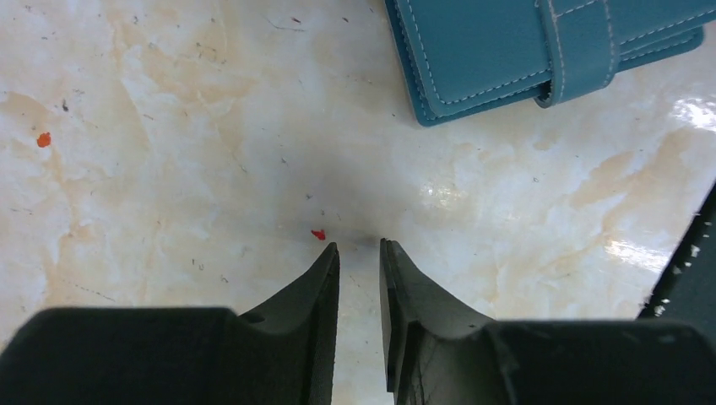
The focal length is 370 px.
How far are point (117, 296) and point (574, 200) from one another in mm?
207

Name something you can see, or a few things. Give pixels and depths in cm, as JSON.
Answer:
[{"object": "card holder", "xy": [507, 51], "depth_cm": 11.7}]

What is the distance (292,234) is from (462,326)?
9.8 cm

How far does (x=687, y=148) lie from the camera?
0.145 meters

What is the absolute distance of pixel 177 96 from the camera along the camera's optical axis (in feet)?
0.475

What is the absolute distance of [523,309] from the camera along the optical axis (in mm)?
164

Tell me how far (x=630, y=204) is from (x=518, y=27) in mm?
92

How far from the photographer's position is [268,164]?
0.494ft

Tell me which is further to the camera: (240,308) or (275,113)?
(240,308)

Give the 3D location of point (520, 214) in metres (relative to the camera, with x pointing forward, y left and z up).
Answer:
(0.153, -0.066, -0.005)

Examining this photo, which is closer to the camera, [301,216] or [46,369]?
[46,369]

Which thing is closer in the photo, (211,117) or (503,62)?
(503,62)

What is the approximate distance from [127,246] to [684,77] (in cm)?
23.9

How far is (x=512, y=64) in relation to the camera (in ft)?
0.388

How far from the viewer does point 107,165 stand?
0.498 feet

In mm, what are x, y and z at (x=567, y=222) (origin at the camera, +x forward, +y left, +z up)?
(154, -86, -8)

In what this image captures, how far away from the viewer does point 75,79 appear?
0.472 feet

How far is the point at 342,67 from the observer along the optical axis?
14.1cm
